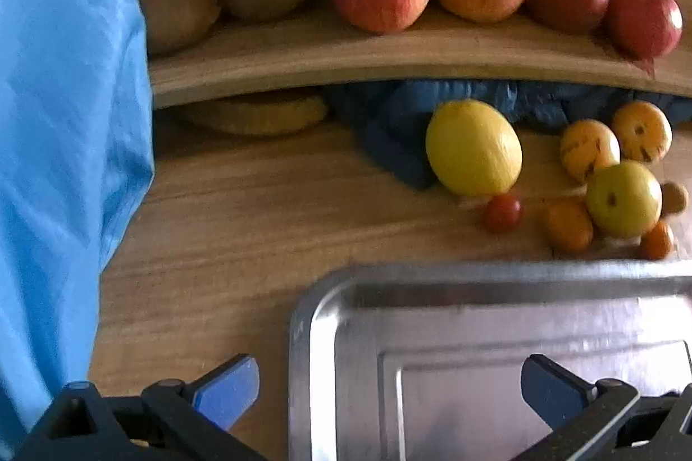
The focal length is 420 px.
To carry the cherry tomato seen at x=502, y=212 over to the pear, should the arm head toward the left side of the frame?
[1] yes
[2] no
[2] no
If the pear were stacked directly on top of the cherry tomato seen at x=502, y=212, which way would the pear have to shift sideways in the image: left or right?
[1] right
[2] left
[2] left
For the lemon to come late in a sideways sweep across the picture, which side should the sweep start on, right or left?
[1] left
[2] right
[1] left
For a product photo, which of the lemon or the cherry tomato seen at x=502, y=212 would need the bigger light tent?
[1] the cherry tomato
[2] the lemon
[2] the lemon
If held right in front of the wrist camera, which would block more of the view, the lemon or the cherry tomato seen at x=502, y=212?
[1] the lemon
[2] the cherry tomato
[1] the lemon
